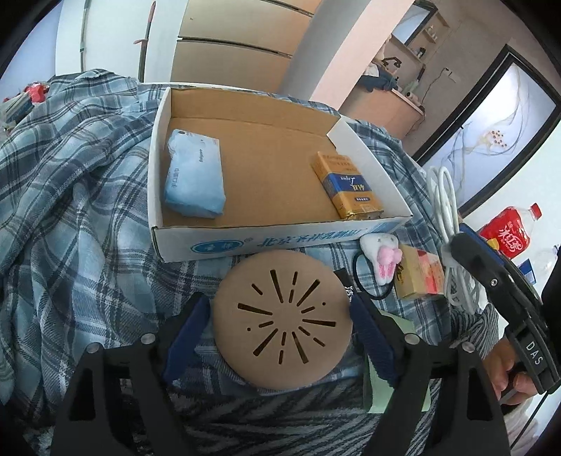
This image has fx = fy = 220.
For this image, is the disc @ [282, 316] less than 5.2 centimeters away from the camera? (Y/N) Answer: N
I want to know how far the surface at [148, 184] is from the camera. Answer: ~0.098 meters
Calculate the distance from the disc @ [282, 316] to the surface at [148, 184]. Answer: ~0.101 meters
